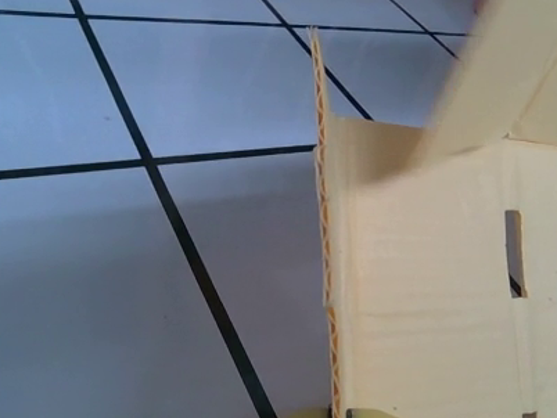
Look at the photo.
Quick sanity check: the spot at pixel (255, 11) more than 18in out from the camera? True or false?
false
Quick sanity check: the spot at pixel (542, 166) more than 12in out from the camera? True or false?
false
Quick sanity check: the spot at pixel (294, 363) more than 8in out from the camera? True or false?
false
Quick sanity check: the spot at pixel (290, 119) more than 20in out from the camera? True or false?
false
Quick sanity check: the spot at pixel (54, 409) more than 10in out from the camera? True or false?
false
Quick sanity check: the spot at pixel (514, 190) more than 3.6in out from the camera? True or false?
true
